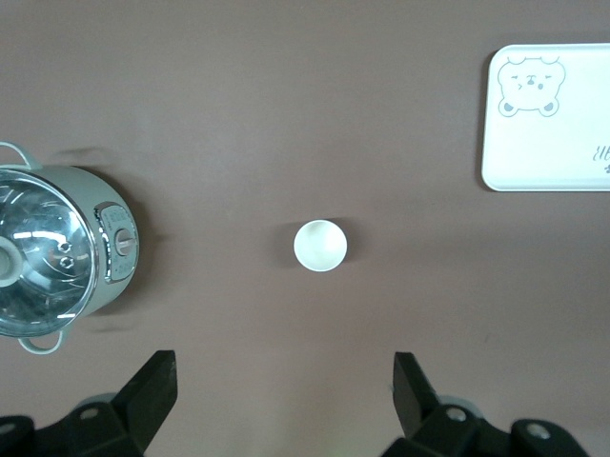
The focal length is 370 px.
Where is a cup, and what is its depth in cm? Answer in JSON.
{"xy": [320, 243], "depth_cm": 54.8}
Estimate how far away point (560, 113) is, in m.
0.578
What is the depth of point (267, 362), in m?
0.665
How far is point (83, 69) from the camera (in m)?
0.592
